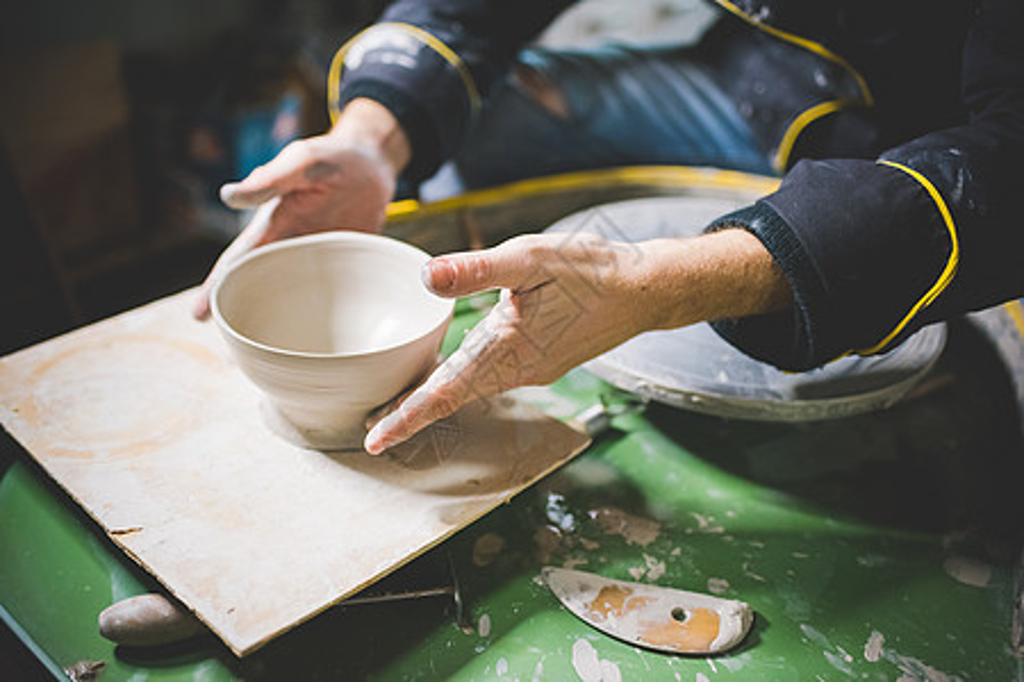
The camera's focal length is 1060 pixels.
> Determine the distance from the white clay bowl at pixel (331, 330) to the metal tool at pixel (651, 612).
A) 403 mm
B) 140 mm
C) 283 mm
D) 199 mm
C
> How far does the camera sit from the white clay bowl?
A) 704 mm
B) 1152 mm
C) 430 mm
D) 1884 mm
A
> Determine whether the pottery wheel or the metal tool is closer to the camera.
A) the pottery wheel
B) the metal tool
B
> Let me know the depth of the surface at (799, 546).
A) 952 mm
B) 629 mm
B
> Looking at this photo, would you say the surface at (481, 10) is nearer to the camera than the surface at (870, 489)?
A) Yes
B) No
B
> What's the distance to the surface at (522, 148) from the camera position?
A) 911 mm
B) 3629 mm
C) 1444 mm
D) 2289 mm
A
